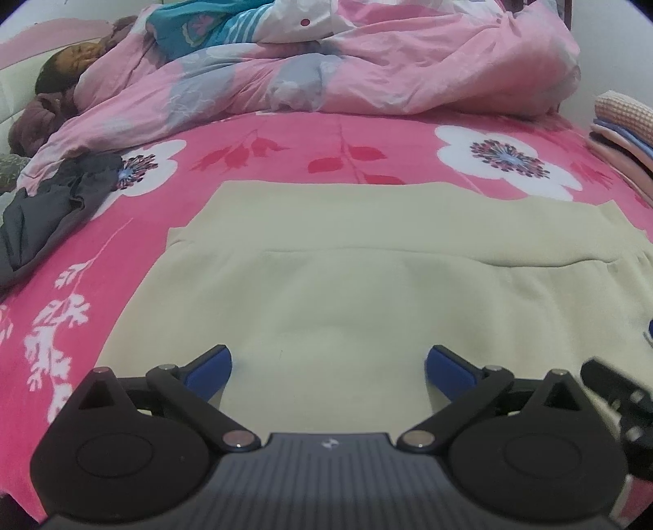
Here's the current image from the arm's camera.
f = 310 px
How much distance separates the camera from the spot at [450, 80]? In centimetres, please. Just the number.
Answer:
40.4
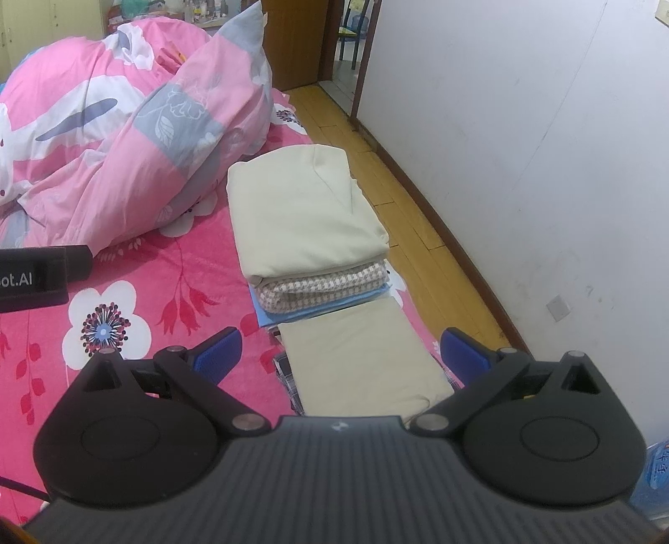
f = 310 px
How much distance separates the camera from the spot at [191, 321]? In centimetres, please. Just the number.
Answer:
56.8
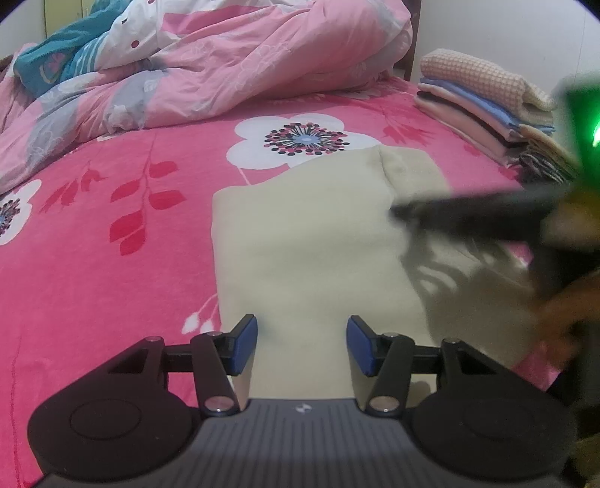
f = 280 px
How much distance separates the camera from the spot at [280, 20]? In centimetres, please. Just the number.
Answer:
42.7
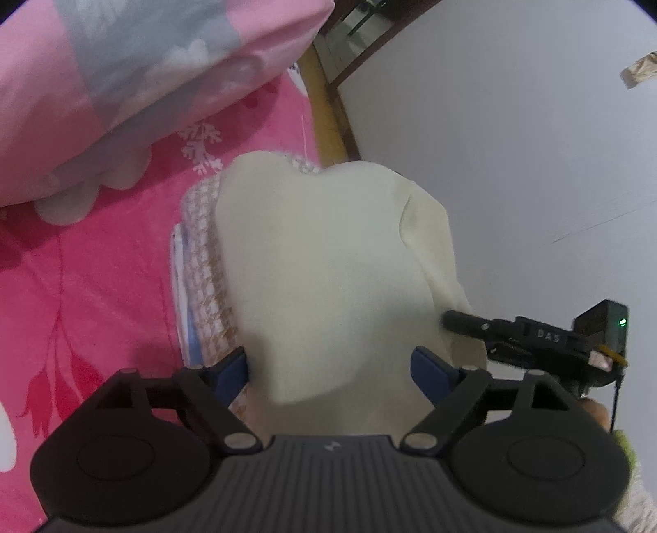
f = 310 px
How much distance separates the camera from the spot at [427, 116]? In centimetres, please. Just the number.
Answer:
108.4
